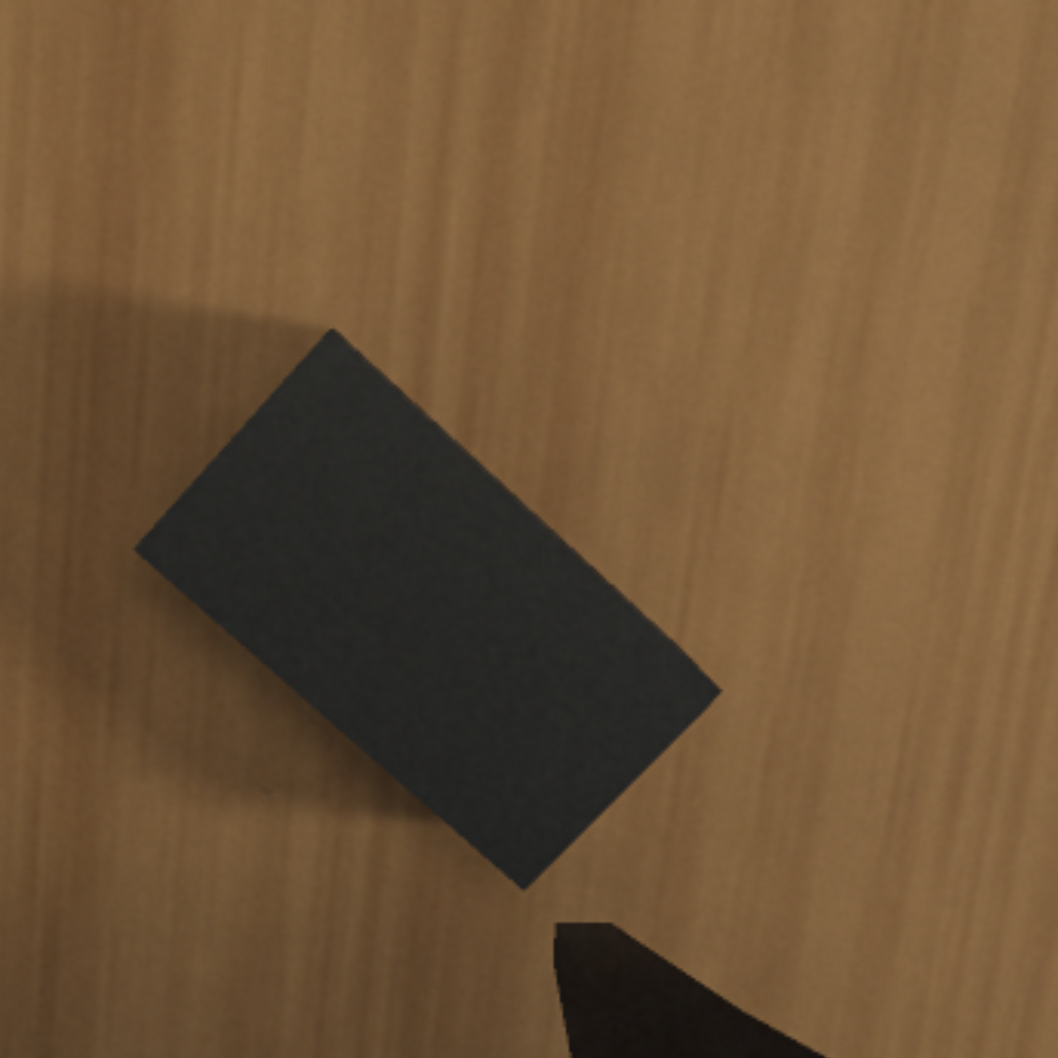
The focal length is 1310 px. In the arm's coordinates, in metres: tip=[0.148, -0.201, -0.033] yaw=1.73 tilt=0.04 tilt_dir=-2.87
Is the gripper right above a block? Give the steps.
Block: pixel (429, 613)
Where the gripper would land: (293, 779)
Gap right in the image ≈ 0.018 m
Gap up in the image ≈ 0.030 m
Image right, in the arm's axes = (cos(yaw), sin(yaw)) = (cos(1.73), sin(1.73)) = (-0.159, 0.987)
Image up, in the arm's axes = (-sin(yaw), cos(yaw)) = (-0.987, -0.159)
Move = gap right × image right + gap up × image up = 0.018 × (-0.159, 0.987) + 0.030 × (-0.987, -0.159) = (-0.032, 0.013) m
New position = tip + move = (0.148, -0.201) + (-0.032, 0.013) = (0.116, -0.188) m
Distance to move = √((-0.032)² + 0.013²) = 0.035 m
Lined up (within 0.02 m)? 0.035 ≥ 0.02, so no
